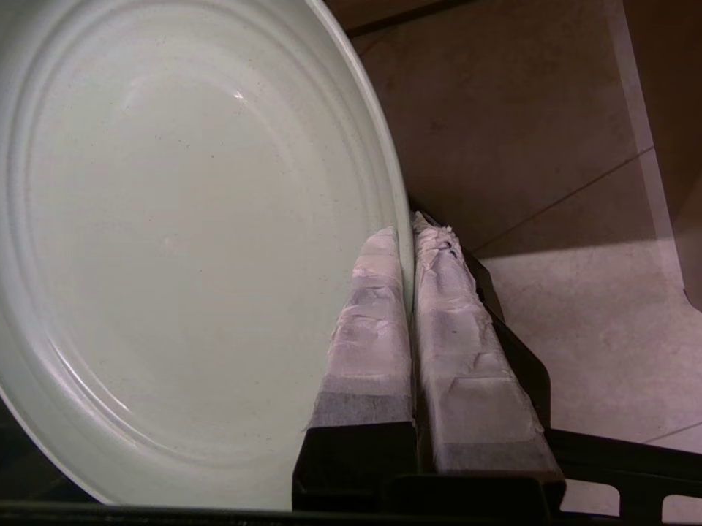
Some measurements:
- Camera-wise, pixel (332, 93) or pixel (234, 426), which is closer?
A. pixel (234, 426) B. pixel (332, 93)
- B
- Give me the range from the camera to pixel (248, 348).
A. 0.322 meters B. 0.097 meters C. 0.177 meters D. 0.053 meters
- C
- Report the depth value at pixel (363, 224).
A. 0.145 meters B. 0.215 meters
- A
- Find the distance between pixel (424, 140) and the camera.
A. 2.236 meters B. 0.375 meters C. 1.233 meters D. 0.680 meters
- D
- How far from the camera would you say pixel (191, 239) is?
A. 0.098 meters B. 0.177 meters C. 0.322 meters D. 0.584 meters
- B
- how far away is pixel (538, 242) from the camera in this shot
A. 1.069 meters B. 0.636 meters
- B
